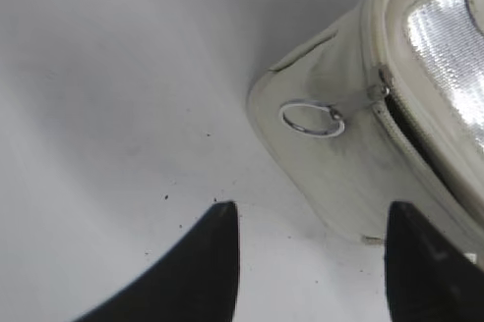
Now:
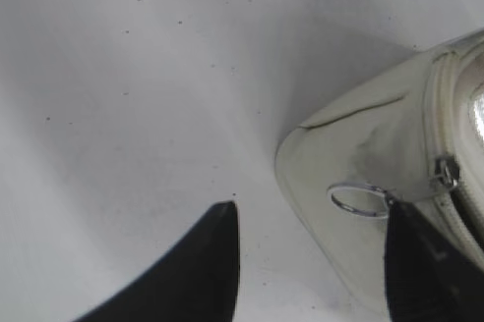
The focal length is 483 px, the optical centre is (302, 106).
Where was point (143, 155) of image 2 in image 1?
[117, 100]
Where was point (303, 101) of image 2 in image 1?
[273, 47]
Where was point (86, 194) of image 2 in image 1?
[63, 136]
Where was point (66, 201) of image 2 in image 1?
[45, 143]
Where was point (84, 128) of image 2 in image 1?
[58, 75]
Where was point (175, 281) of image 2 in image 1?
on the gripper
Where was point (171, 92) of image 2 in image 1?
[142, 41]
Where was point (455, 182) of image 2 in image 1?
[388, 89]
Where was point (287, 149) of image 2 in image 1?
[257, 91]
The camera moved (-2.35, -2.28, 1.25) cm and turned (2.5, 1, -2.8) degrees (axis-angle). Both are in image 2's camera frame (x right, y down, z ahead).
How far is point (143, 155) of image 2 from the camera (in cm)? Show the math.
Same point in image 1: (117, 100)
Lens distortion: small
Without the rotation = (117, 100) rotated by (-2.5, -1, 2.8) degrees = (107, 112)
Disparity in y = 112 - 155 = -43 px
Pixels from centre = 112 - 106 = 6 px
Depth = (focal length * move down - pixels from centre * move ahead) / disparity = (483 * (-2.28) - 6 * 1.25) / (-43) = (-1101.24 - 7.5) / (-43) = -1108.74 / (-43) = 25.8 cm
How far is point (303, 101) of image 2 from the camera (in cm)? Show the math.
Same point in image 1: (273, 47)
Lens distortion: small
Without the rotation = (273, 47) rotated by (-2.5, -1, 2.8) degrees = (267, 67)
Disparity in x = 267 - 303 = -36 px
Pixels from centre = 267 - 302 = -35 px
Depth = (focal length * move right - pixels from centre * move ahead) / disparity = (483 * (-2.35) - (-35) * 1.25) / (-36) = (-1135.05 - (-43.75)) / (-36) = -1091.3 / (-36) = 30.3 cm
